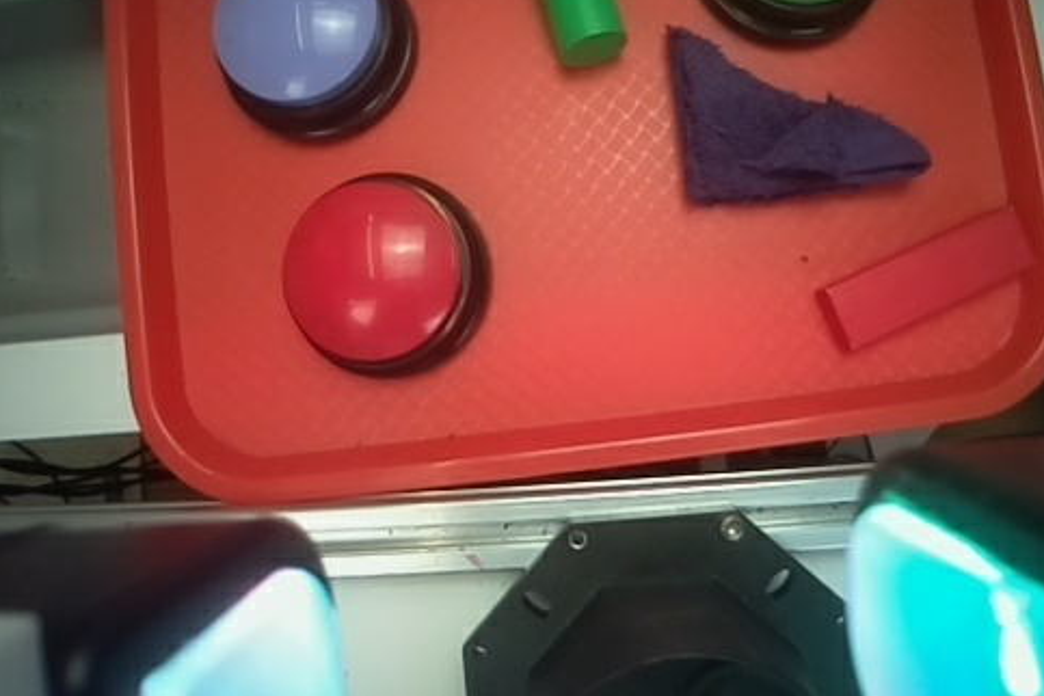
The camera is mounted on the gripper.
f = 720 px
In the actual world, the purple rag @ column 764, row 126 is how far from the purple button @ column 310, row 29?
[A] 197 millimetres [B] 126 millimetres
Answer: [A] 197 millimetres
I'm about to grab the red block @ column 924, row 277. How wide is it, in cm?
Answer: 3.0 centimetres
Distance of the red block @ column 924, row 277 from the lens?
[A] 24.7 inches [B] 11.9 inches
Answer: [B] 11.9 inches
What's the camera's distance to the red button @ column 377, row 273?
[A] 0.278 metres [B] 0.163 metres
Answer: [A] 0.278 metres
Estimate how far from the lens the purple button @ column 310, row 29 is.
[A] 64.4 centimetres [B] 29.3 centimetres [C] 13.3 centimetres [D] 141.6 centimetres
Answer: [B] 29.3 centimetres
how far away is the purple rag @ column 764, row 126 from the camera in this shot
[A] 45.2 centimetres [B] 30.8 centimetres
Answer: [B] 30.8 centimetres
